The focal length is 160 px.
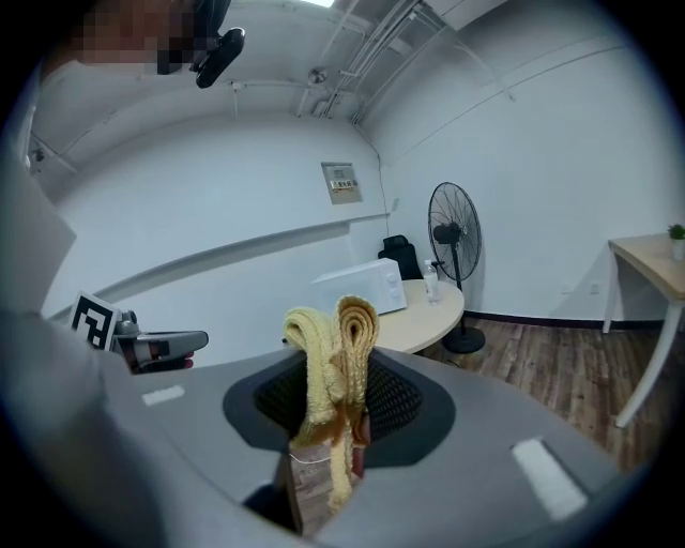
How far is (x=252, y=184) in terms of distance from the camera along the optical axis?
53.61 inches

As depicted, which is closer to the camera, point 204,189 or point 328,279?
point 328,279

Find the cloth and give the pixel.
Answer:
(334, 348)

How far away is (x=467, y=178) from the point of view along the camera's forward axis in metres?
1.216

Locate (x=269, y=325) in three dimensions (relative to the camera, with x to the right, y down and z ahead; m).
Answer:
(-0.774, 0.589, 1.538)

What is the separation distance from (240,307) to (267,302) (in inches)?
10.78

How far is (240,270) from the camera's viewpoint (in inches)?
56.68

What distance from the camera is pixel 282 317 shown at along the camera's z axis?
1.603 m

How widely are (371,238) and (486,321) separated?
5.587 ft

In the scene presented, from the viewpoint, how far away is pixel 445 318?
588mm

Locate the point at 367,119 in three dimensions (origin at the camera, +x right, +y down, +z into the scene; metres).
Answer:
(0.345, -2.194, 1.858)

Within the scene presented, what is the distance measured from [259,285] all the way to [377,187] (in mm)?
1886

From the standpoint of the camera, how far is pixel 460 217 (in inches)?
41.11

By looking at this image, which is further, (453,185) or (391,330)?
(453,185)

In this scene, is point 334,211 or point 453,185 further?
point 334,211

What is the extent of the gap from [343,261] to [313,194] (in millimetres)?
841

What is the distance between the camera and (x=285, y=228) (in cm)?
150.6

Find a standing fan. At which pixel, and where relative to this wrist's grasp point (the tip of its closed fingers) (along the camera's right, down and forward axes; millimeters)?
(452,230), offset (852, -353, 1007)

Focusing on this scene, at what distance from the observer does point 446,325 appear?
539 mm
